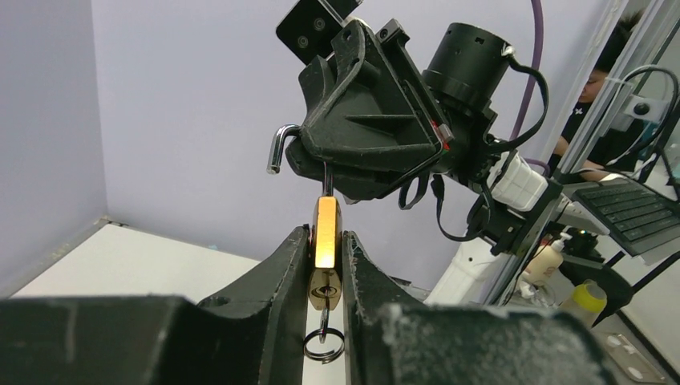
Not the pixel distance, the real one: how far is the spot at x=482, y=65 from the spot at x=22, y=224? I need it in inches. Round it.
33 inches.
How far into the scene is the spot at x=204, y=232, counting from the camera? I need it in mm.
920 millimetres.
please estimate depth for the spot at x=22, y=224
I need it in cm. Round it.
67 centimetres.
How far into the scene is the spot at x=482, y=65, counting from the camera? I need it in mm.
268 millimetres.
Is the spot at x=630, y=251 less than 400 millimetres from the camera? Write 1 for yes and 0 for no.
0
